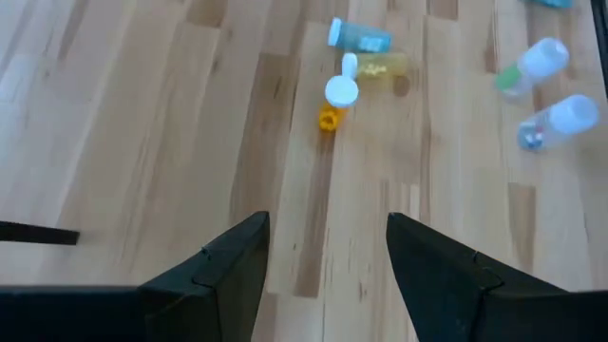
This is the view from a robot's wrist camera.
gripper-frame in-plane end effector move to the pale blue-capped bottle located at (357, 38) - 4 cm right; 8 cm up.
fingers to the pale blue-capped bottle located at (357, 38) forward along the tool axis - 25 cm.
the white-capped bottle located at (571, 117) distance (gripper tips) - 28 cm.
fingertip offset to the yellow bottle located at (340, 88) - 2 cm right; 4 cm up; 16 cm forward.
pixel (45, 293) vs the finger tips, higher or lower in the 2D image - Lower.
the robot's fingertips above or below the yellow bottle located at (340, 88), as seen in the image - Below.
